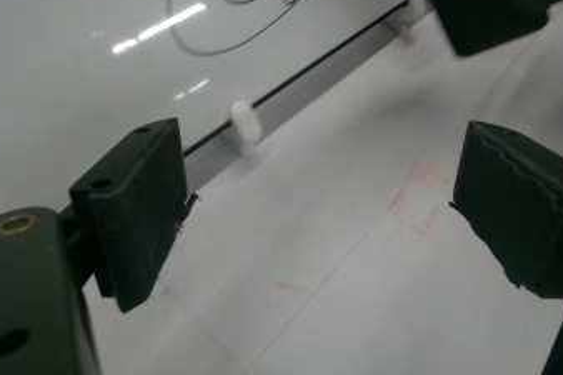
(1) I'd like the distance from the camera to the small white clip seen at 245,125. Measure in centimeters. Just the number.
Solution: 18.2
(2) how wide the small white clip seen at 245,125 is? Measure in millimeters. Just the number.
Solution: 15
